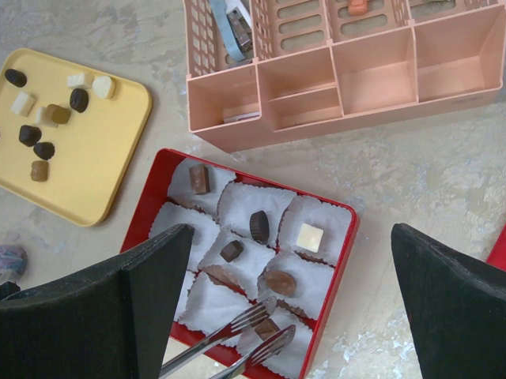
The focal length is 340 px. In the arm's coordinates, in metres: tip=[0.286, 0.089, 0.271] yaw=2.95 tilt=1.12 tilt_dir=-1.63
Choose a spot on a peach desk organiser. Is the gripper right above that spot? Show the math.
Peach desk organiser: at (346, 73)
Spot straight below the gripper: (345, 250)
Gap right in the image ≈ 0.006 m
Gap up in the image ≈ 0.207 m
Image right, in the arm's axes = (cos(yaw), sin(yaw)) = (cos(2.95), sin(2.95)) = (-0.982, 0.190)
Image up, in the arm's axes = (-sin(yaw), cos(yaw)) = (-0.190, -0.982)
Move = gap right × image right + gap up × image up = 0.006 × (-0.982, 0.190) + 0.207 × (-0.190, -0.982) = (-0.045, -0.202) m
Target = tip + move = (0.286, 0.089) + (-0.045, -0.202) = (0.241, -0.113) m
Distance to move = √((-0.045)² + (-0.202)²) = 0.207 m
Lined up (within 0.02 m)? 0.207 ≥ 0.02, so no
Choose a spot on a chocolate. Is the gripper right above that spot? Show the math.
Chocolate: at (281, 283)
Spot straight below the gripper: (345, 250)
Gap right in the image ≈ -0.079 m
Gap up in the image ≈ -0.036 m
Image right, in the arm's axes = (cos(yaw), sin(yaw)) = (cos(2.95), sin(2.95)) = (-0.982, 0.190)
Image up, in the arm's axes = (-sin(yaw), cos(yaw)) = (-0.190, -0.982)
Move = gap right × image right + gap up × image up = -0.079 × (-0.982, 0.190) + (-0.036) × (-0.190, -0.982) = (0.084, 0.020) m
Target = tip + move = (0.286, 0.089) + (0.084, 0.020) = (0.370, 0.109) m
Distance to move = √(0.084² + 0.020²) = 0.086 m
Lined up (within 0.02 m)? 0.086 ≥ 0.02, so no
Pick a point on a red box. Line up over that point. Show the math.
Red box: at (169, 157)
Spot straight below the gripper: (345, 250)
Gap right in the image ≈ -0.213 m
Gap up in the image ≈ 0.116 m
Image right, in the arm's axes = (cos(yaw), sin(yaw)) = (cos(2.95), sin(2.95)) = (-0.982, 0.190)
Image up, in the arm's axes = (-sin(yaw), cos(yaw)) = (-0.190, -0.982)
Move = gap right × image right + gap up × image up = -0.213 × (-0.982, 0.190) + 0.116 × (-0.190, -0.982) = (0.187, -0.154) m
Target = tip + move = (0.286, 0.089) + (0.187, -0.154) = (0.473, -0.065) m
Distance to move = √(0.187² + (-0.154)²) = 0.242 m
Lined up already (within 0.02 m)? 0.242 ≥ 0.02, so no
